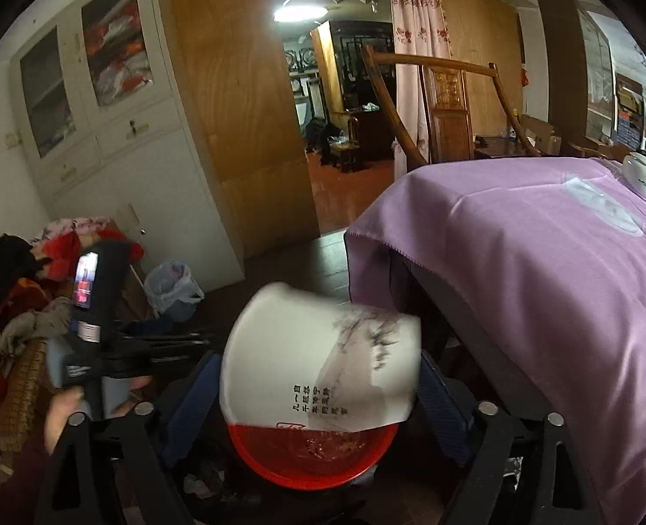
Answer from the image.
Operator: Is the purple-clothed bench at (533, 282) set back farther from the camera than pixel (161, 184)?
A. No B. Yes
Robot: A
Operator: How far off is the purple-clothed bench at (533, 282) from pixel (232, 173)?
A. 152.5 cm B. 40.2 cm C. 296.9 cm D. 78.3 cm
Robot: A
Operator: in the picture how much farther away pixel (352, 112) is than pixel (418, 269)
A. 263.0 cm B. 179.0 cm
Robot: A
Operator: Less than 300 cm between the lens and pixel (232, 173)?
A. No B. Yes
Robot: B
Operator: What's the spatial distance between pixel (352, 112) and pixel (346, 109)?
A. 66.9 cm B. 42.6 cm C. 27.1 cm
Robot: B
